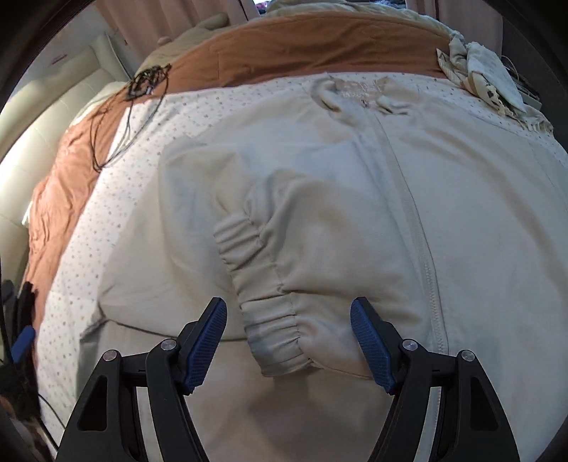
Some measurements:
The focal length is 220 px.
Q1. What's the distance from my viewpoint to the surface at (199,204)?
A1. Its depth is about 7.7 inches.

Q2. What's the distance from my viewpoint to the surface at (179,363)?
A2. Its depth is about 2.6 inches.

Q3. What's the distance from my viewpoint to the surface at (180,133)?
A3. Its depth is about 13.7 inches.

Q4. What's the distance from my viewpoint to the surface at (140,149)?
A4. Its depth is about 14.8 inches.

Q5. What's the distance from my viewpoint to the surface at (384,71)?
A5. Its depth is about 13.0 inches.

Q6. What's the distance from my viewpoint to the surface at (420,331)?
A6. Its depth is about 4.0 inches.

